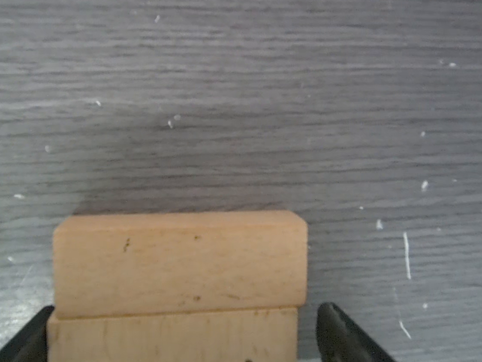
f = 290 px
Query: The short tan plank seen at (161, 355), left of the hand or right of it?
Result: left
